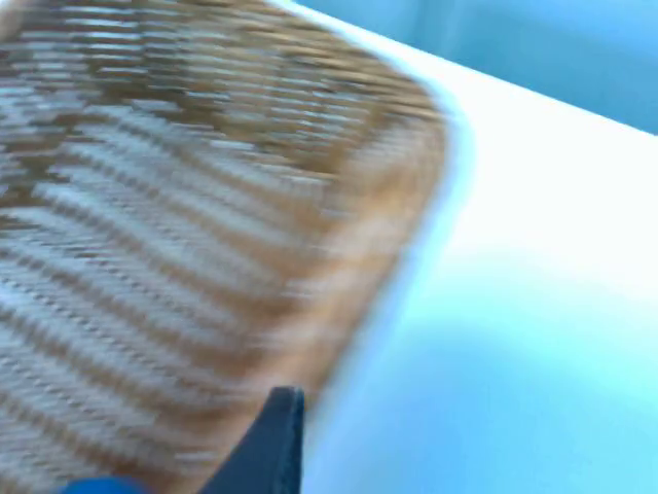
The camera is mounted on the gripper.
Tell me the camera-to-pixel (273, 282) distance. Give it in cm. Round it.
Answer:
38 cm
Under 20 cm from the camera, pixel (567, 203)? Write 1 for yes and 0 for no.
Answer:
0
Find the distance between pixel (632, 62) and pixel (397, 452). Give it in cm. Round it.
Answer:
33 cm
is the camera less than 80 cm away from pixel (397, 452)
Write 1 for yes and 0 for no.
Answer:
1
